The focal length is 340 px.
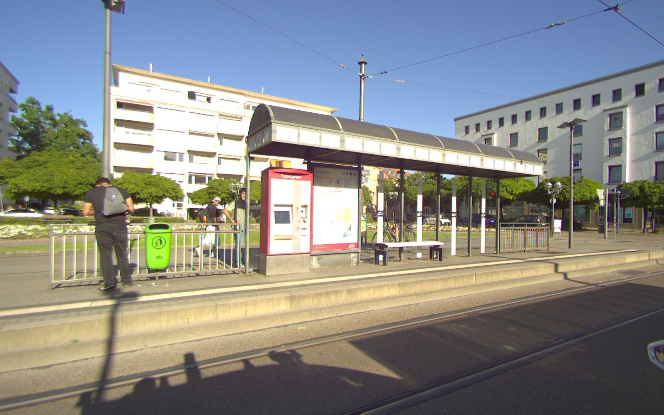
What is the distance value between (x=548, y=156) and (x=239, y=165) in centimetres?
4338

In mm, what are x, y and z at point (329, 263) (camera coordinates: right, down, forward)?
(-123, 1137, 7504)

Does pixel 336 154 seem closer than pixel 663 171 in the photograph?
Yes

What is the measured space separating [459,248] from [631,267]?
4607 mm

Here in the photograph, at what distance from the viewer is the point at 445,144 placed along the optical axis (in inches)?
294

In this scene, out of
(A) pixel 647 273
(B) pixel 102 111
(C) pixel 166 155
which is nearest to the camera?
(B) pixel 102 111

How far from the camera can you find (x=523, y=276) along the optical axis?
7.47 meters

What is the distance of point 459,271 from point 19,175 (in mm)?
32560

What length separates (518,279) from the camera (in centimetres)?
728

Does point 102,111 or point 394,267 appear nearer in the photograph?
point 102,111

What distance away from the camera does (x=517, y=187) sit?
133 feet

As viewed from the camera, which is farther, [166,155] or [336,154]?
[166,155]

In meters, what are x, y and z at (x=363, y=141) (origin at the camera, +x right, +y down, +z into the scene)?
(0.53, -1.21, 6.29)

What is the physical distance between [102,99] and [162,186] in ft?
91.7

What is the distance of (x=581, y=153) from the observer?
43.7m

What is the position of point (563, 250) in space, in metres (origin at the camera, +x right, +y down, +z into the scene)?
(7.38, 1.24, 10.99)

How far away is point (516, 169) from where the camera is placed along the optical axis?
8.79m

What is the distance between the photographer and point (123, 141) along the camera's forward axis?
42.1 meters

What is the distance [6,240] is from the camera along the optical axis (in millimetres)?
12733

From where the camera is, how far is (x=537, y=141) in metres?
48.5

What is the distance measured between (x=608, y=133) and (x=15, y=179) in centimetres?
5932

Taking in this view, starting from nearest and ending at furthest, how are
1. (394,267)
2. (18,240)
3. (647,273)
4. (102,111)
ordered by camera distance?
(102,111), (394,267), (647,273), (18,240)

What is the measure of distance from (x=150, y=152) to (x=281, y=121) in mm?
45508
